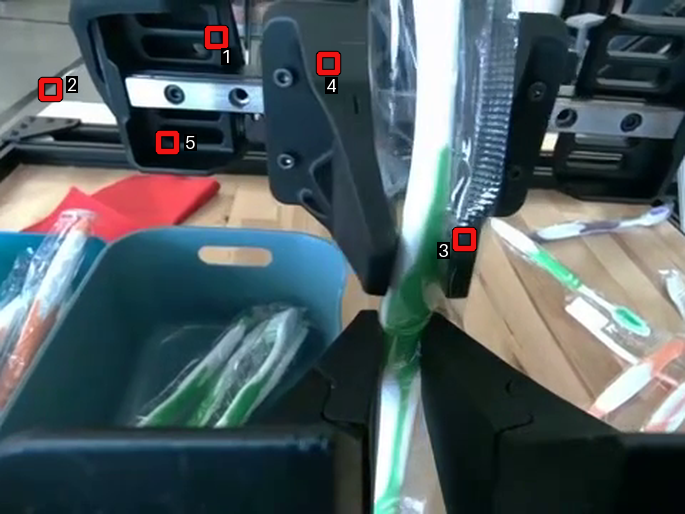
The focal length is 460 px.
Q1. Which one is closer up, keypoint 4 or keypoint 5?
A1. keypoint 4

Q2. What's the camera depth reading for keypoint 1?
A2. roughly 14.5 cm

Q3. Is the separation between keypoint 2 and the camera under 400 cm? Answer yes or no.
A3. yes

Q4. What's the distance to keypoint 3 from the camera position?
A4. roughly 9.2 cm

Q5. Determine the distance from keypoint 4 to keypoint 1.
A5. roughly 5.1 cm

